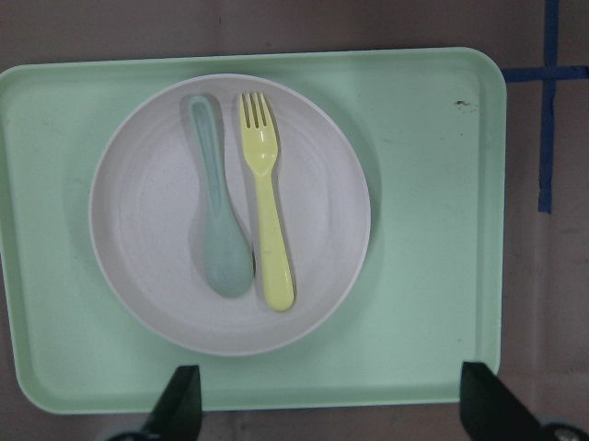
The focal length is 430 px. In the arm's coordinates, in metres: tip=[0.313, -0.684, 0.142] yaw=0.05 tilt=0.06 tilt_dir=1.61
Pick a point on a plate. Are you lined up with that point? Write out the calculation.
Plate: pixel (148, 204)
Going straight down, the gripper lands at: (314, 286)
Gap right in the image ≈ -0.121 m
Gap up in the image ≈ 0.067 m
Image right, in the arm's axes = (cos(yaw), sin(yaw)) = (cos(0.05), sin(0.05)) = (0.999, 0.050)
Image up, in the arm's axes = (-sin(yaw), cos(yaw)) = (-0.050, 0.999)
Move = gap right · image right + gap up · image up = -0.121 · (0.999, 0.050) + 0.067 · (-0.050, 0.999) = (-0.124, 0.061) m
New position = tip + move = (0.313, -0.684) + (-0.124, 0.061) = (0.189, -0.623) m
Distance to move = √((-0.124)² + 0.061²) = 0.138 m
Lined up (within 0.02 m)? 0.138 ≥ 0.02, so no
